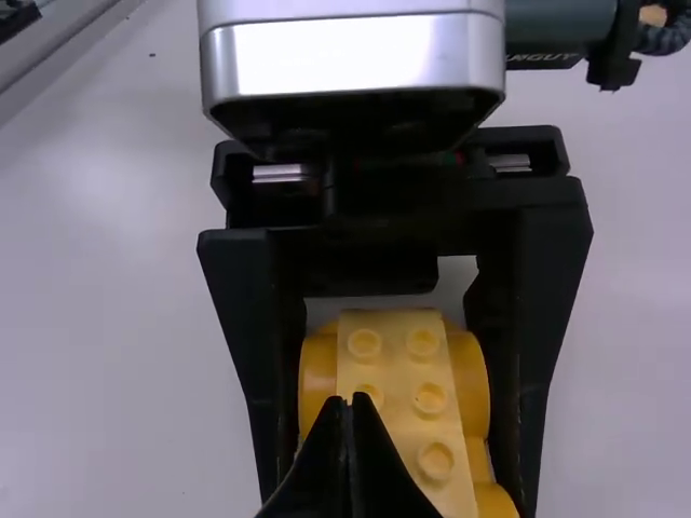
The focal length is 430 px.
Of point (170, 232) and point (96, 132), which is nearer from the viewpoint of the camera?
point (170, 232)

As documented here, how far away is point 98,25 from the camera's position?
0.42 meters

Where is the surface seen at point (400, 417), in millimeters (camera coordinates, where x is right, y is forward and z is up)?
(13, 101, -36)

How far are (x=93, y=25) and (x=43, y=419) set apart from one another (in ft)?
1.39

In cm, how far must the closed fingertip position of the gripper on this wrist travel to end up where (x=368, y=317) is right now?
3.1

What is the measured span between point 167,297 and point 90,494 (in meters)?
0.08

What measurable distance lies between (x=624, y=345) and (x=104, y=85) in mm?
376

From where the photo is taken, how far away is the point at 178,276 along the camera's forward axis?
18.8 centimetres

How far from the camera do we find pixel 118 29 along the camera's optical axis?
406mm

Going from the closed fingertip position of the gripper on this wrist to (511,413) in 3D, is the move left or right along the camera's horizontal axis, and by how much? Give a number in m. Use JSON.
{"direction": "right", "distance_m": 0.041}

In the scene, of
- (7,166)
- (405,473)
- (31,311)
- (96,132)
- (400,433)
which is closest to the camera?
(405,473)

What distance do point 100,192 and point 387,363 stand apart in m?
0.20

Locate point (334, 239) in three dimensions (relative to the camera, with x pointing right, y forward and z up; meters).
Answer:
(-0.004, 0.126, 0.007)

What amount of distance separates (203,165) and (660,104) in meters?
0.29

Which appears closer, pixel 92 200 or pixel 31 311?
pixel 31 311

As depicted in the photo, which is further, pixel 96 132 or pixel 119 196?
pixel 96 132

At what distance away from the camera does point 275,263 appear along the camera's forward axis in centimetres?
10.9

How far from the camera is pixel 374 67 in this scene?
5.8 centimetres

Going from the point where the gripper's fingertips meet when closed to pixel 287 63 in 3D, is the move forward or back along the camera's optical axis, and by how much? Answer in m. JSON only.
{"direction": "back", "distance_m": 0.037}

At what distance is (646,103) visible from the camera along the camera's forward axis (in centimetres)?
27.0

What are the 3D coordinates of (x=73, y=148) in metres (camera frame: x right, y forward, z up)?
(-0.172, 0.265, 0.073)

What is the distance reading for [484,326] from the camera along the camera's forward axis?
0.12m

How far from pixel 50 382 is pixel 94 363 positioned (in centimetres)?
1.6

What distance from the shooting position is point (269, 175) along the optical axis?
0.11 metres

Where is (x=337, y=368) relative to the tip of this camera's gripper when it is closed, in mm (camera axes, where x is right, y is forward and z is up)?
(-3, 14, 8)

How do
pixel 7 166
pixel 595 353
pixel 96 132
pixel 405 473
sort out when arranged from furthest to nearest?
pixel 96 132 → pixel 7 166 → pixel 595 353 → pixel 405 473

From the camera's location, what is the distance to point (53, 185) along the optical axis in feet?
0.79
